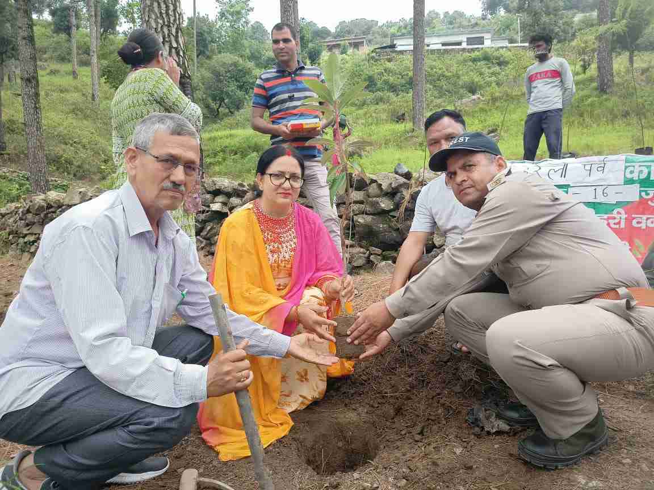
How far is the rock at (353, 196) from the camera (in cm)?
594.5
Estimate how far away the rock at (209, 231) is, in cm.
660.9
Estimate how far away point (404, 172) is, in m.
6.086
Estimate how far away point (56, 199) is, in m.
7.516
